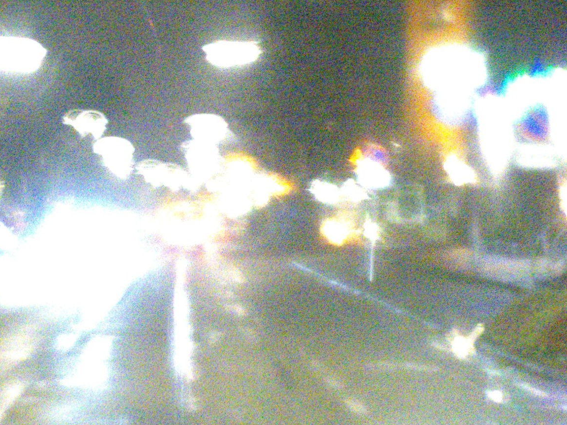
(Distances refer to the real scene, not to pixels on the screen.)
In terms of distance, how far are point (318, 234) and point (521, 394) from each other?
23802 mm

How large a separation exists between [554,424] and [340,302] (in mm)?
26270

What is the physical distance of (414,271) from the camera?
4027 centimetres

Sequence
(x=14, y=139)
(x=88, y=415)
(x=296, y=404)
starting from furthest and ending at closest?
(x=14, y=139), (x=296, y=404), (x=88, y=415)

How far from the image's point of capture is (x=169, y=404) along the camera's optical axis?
48.0 feet

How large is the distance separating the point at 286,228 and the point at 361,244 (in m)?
1.84

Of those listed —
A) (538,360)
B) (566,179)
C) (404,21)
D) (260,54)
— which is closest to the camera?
(538,360)

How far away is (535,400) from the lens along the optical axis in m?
16.0

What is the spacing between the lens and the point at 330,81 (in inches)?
1590

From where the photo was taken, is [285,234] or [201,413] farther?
[285,234]

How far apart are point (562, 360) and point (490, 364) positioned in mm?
1222

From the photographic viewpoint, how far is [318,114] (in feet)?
132

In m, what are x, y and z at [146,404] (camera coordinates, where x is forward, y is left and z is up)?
(14.60, 1.19, -1.66)

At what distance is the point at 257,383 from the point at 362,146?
23.8 meters

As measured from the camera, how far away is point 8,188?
2835 inches

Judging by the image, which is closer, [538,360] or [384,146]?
[538,360]

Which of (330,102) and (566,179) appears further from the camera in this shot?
(330,102)

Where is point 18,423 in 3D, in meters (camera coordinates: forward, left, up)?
(13.44, 2.12, -1.69)

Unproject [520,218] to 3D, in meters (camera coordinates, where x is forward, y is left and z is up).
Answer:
(22.75, -3.17, -0.09)

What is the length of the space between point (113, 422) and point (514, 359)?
8214 mm

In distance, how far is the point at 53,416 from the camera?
13.9m

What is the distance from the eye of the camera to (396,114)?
1586 inches

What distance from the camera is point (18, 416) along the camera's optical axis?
13.7 meters
